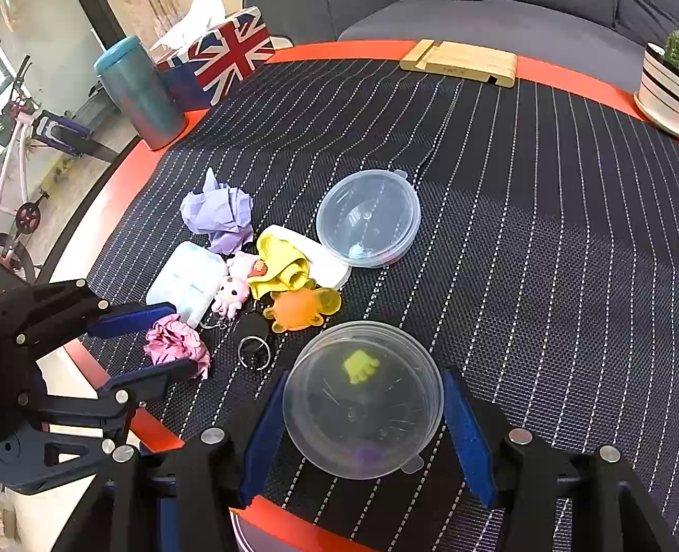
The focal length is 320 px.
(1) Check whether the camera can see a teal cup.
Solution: Yes
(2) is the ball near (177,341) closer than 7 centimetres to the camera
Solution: No
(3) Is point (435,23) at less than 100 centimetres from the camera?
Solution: Yes
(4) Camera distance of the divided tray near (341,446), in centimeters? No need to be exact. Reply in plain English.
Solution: I'd need a view that shows the divided tray, and this one doesn't.
